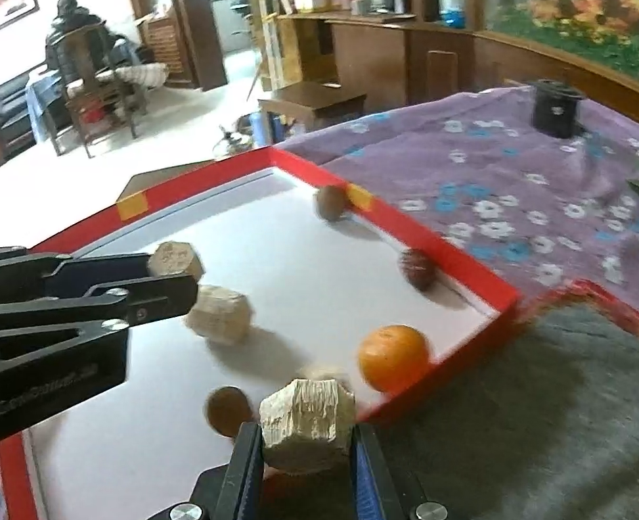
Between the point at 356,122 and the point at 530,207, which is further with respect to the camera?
the point at 356,122

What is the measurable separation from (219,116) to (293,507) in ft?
9.634

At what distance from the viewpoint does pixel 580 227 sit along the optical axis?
0.284 metres

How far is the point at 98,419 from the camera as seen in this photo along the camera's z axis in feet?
0.566

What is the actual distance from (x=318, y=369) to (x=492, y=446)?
92 mm

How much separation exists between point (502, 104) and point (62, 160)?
10.614 feet

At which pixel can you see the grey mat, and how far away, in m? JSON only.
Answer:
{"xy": [558, 426], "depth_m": 0.159}

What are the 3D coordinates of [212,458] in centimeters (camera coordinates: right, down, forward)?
(-4.7, 8.5, 15.6)

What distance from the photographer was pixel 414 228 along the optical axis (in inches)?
9.69

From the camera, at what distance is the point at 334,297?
0.232 meters

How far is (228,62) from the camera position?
3880mm

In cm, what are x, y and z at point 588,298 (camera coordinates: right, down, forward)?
(17.0, 1.7, 21.6)

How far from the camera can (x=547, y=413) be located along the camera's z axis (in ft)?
0.543

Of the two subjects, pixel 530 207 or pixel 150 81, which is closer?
pixel 530 207

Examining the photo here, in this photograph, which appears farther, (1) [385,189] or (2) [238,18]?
(2) [238,18]

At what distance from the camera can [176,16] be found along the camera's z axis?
3.058m

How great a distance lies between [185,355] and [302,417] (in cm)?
11.6

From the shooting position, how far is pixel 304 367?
0.635 feet

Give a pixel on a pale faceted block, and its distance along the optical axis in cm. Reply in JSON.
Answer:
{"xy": [307, 423], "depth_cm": 10.6}
